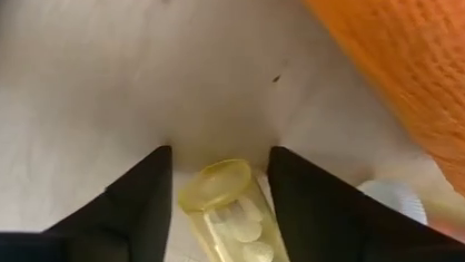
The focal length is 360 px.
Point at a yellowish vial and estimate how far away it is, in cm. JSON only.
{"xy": [235, 229], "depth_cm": 9.9}
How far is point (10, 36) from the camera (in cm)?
8.7
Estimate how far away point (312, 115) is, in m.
0.091
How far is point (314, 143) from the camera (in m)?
0.093
